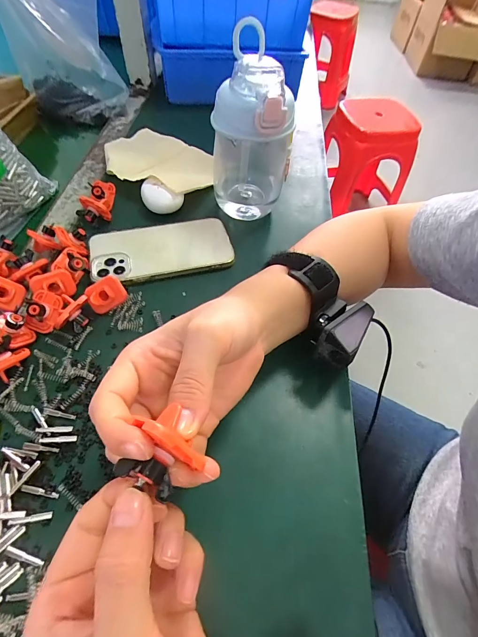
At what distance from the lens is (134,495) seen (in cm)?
12.8

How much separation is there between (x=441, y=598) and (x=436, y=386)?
3.141 feet

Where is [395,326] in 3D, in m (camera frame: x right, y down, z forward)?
(0.539, 0.027, 1.146)

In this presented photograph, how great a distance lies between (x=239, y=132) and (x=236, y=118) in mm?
11

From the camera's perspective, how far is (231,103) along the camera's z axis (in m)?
0.294

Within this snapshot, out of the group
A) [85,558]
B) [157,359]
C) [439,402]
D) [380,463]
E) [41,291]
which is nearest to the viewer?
[85,558]

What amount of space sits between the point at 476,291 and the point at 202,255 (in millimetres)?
250

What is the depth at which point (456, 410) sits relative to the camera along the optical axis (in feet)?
3.646

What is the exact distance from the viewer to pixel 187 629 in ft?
0.488

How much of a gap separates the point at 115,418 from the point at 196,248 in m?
0.242

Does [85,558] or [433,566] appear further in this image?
[433,566]

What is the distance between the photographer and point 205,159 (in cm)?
45.7

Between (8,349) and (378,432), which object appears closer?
(8,349)

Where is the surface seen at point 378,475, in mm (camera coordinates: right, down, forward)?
(180, 203, 429)

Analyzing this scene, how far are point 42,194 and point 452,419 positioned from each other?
4.174 feet

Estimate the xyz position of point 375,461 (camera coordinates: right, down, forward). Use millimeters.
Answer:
(178, 186, 433)

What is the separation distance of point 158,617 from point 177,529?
37 millimetres

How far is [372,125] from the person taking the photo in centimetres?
116.8

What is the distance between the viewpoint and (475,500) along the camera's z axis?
0.799ft

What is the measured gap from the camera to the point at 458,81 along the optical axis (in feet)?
6.864

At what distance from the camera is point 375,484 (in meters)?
0.430

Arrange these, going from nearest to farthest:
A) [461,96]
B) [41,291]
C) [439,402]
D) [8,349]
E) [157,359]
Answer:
[157,359] < [8,349] < [41,291] < [439,402] < [461,96]

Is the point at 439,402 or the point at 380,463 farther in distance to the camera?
the point at 439,402
